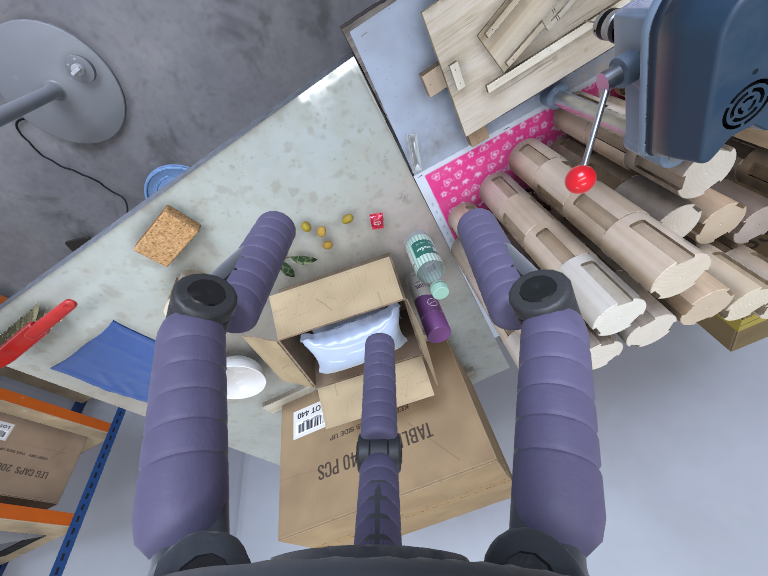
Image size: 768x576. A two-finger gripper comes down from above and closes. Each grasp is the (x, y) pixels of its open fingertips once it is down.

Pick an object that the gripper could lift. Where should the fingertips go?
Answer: [[145, 220], [190, 246]]

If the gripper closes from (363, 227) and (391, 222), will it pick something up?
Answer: Yes

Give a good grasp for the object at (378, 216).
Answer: [[362, 226], [391, 214]]

